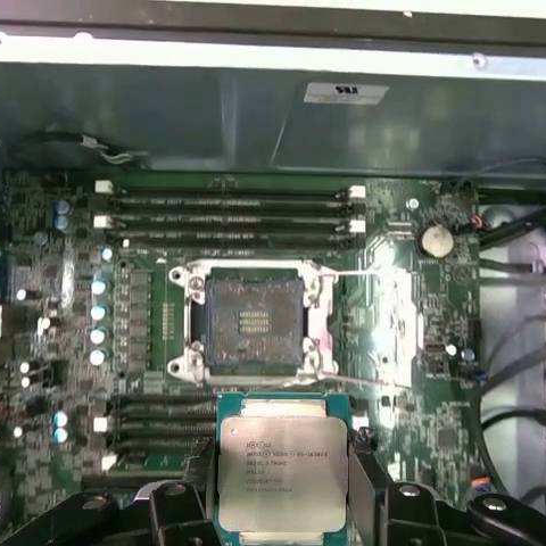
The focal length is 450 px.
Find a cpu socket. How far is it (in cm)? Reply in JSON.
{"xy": [255, 320], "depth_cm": 27.4}
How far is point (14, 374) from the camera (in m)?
0.266
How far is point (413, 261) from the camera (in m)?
0.284
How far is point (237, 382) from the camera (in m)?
0.273
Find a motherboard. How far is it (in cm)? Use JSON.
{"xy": [156, 308], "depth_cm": 27.3}
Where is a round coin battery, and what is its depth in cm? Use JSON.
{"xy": [439, 239], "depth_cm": 27.9}
